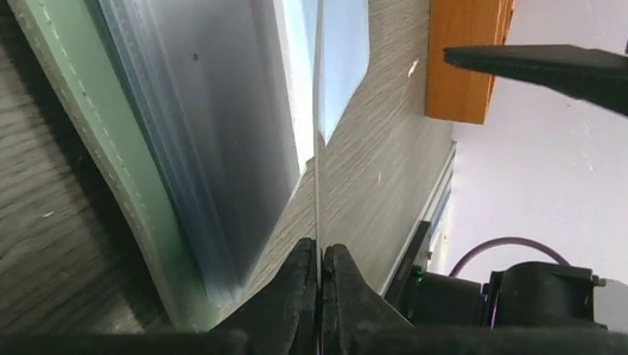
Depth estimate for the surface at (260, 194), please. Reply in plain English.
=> The depth is 141 mm.
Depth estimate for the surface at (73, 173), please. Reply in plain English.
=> The depth is 93 mm.
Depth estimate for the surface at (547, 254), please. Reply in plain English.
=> The depth is 700 mm.
